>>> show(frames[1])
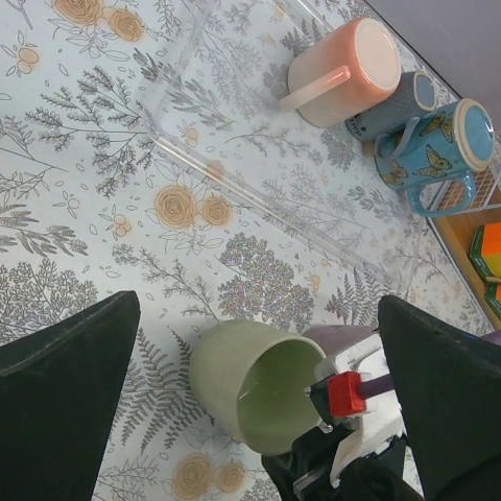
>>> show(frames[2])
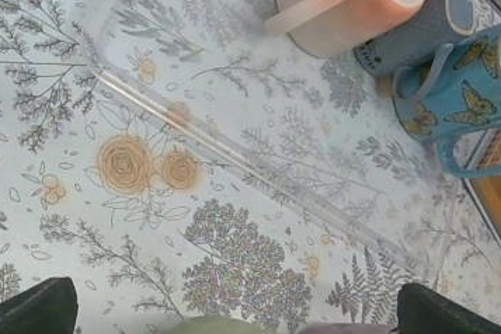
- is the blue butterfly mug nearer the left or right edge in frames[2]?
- right
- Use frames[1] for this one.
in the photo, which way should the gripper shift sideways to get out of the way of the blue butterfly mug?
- left
